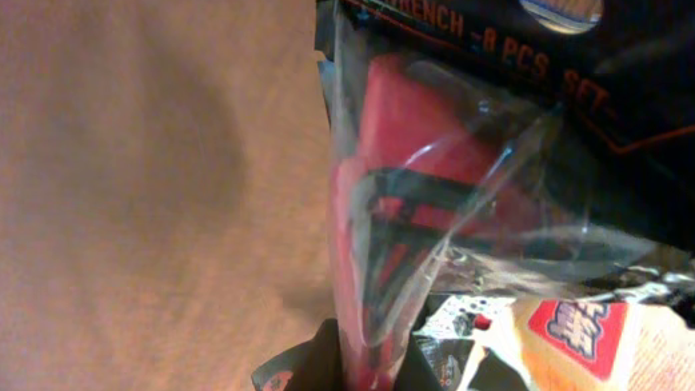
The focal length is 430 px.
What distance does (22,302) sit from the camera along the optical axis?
283 mm

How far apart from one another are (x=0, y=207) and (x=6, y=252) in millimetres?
29

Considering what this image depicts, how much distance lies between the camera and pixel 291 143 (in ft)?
0.779

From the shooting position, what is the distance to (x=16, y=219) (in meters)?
0.276

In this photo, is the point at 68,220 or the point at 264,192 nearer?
the point at 264,192

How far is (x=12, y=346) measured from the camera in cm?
28.8

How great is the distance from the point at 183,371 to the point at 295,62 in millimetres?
195

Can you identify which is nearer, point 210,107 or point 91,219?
point 210,107

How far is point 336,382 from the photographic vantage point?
7.5cm

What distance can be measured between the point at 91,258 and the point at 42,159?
0.067 meters

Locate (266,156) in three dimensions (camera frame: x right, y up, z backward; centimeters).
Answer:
(-4.5, 2.2, -24.1)

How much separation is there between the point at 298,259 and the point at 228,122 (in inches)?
3.38

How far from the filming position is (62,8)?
25.2 cm

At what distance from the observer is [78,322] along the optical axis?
0.909 ft

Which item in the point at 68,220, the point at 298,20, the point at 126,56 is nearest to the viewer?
the point at 298,20

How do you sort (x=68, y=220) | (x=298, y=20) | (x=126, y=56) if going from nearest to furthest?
(x=298, y=20) < (x=126, y=56) < (x=68, y=220)

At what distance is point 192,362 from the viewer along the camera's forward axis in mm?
266

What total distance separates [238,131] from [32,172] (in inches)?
5.35

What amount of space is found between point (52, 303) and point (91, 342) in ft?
0.114

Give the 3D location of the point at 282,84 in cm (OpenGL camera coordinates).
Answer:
(-3.5, 6.0, -23.5)

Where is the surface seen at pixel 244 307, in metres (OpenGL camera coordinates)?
(-0.059, -0.065, -0.255)

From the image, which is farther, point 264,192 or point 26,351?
point 26,351

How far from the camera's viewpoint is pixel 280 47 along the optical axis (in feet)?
0.761
